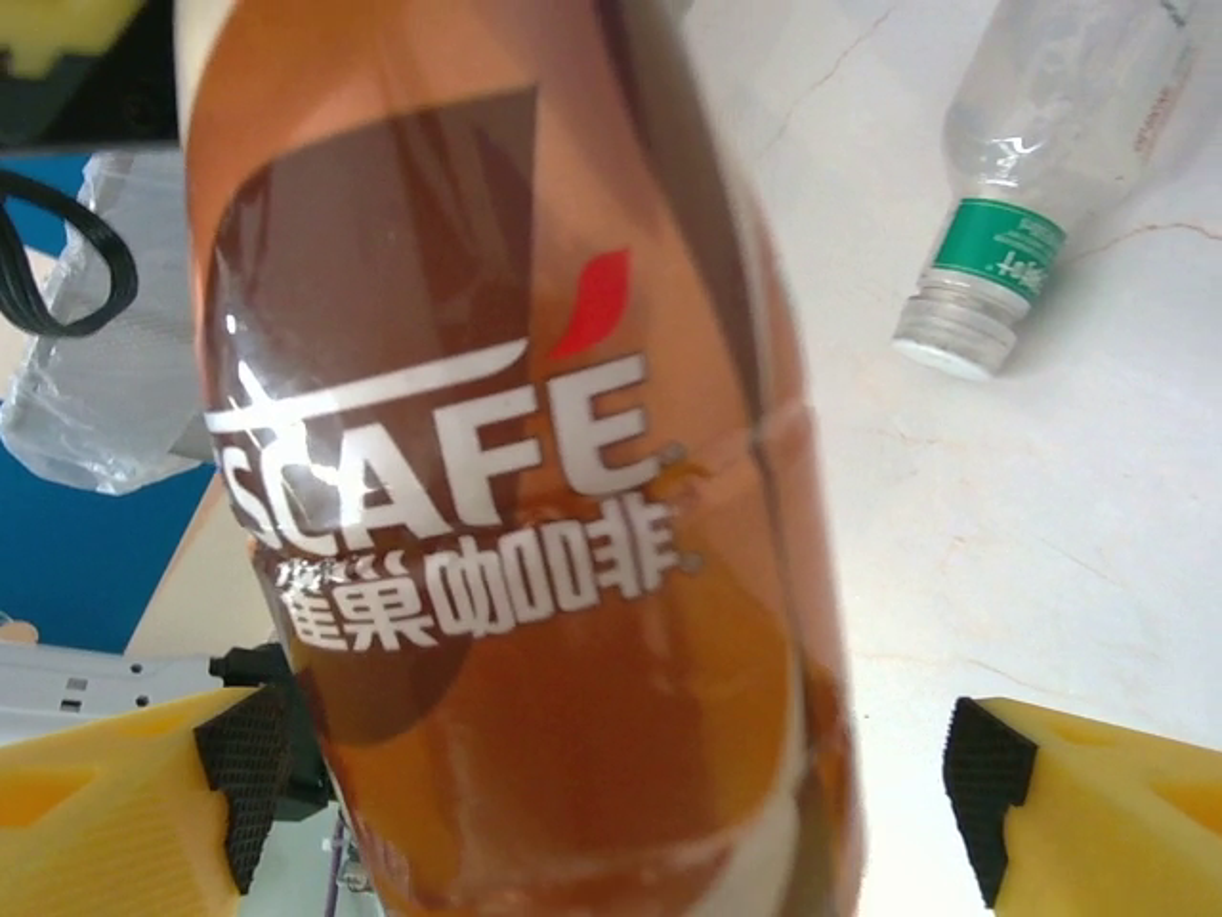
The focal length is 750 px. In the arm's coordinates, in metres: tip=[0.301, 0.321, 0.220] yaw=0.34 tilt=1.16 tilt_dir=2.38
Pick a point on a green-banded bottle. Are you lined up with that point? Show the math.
Green-banded bottle: pixel (1041, 155)
Spot straight below the gripper: (1120, 807)
Error right in the image ≈ 0.045 m, ignoring height (the point only appears left of the landing spot because of the viewpoint)
Error up in the image ≈ 0.196 m
Image right, in the arm's axes = (cos(yaw), sin(yaw)) = (cos(0.34), sin(0.34)) = (0.943, 0.333)
Image up, in the arm's axes = (-sin(yaw), cos(yaw)) = (-0.333, 0.943)
Move = error right · image right + error up · image up = 0.045 · (0.943, 0.333) + 0.196 · (-0.333, 0.943) = (-0.023, 0.200) m
Goal = tip + move = (0.301, 0.321) + (-0.023, 0.200) = (0.278, 0.521) m
Distance to move = √((-0.023)² + 0.200²) = 0.201 m
Lined up (within 0.02 m)? 0.201 ≥ 0.02, so no
